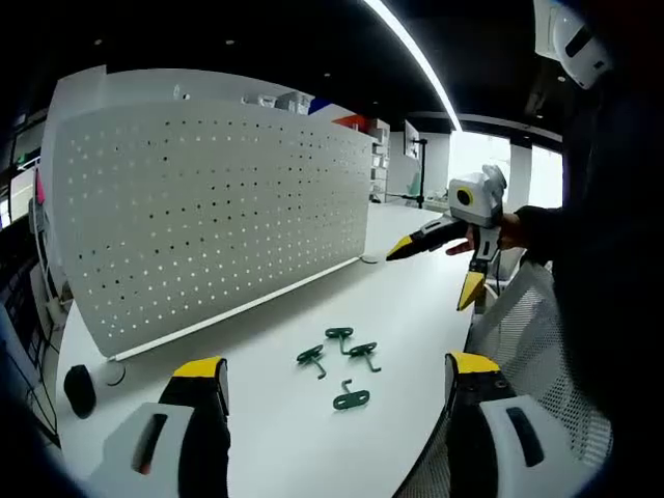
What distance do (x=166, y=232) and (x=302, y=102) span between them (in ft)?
10.588

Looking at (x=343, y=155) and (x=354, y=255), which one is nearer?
(x=343, y=155)

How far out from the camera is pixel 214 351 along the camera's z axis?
10.93 inches

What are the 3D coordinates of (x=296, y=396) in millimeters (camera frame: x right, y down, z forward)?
(-47, 173, 226)

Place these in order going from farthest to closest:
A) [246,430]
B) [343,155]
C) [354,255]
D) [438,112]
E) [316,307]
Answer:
[438,112] → [354,255] → [343,155] → [316,307] → [246,430]

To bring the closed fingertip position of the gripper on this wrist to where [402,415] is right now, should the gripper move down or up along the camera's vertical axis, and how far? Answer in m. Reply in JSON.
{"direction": "down", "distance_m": 0.139}

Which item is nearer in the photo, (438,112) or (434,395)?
(434,395)

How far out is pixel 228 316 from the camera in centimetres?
36.0

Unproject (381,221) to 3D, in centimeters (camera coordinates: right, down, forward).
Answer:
(26.1, -18.7, 119.9)

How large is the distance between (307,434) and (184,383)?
182 millimetres

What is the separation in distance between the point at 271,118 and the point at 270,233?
21.3cm

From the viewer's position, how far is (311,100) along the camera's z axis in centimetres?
328.0

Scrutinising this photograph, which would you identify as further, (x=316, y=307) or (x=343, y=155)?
(x=343, y=155)

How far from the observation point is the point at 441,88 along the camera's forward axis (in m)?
2.318

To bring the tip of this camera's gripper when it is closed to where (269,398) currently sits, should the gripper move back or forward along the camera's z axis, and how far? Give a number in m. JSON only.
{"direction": "forward", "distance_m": 0.093}

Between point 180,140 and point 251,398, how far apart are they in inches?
13.91

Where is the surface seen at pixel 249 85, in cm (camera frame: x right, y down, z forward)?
(-122.0, -243.0, 227.9)

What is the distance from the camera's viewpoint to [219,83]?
6.358ft

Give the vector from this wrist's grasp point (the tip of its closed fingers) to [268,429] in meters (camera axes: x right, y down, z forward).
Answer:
(-0.070, 0.141, 0.053)

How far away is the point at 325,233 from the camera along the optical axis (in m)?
0.518

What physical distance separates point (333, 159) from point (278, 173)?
0.156 meters

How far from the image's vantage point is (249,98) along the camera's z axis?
2.361 metres

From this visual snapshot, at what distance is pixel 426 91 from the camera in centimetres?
312.3

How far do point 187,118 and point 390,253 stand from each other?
366 millimetres

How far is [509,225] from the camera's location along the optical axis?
0.276 m

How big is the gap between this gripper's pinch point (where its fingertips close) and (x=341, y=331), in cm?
21.6

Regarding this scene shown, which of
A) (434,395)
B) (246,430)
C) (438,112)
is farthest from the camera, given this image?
(438,112)
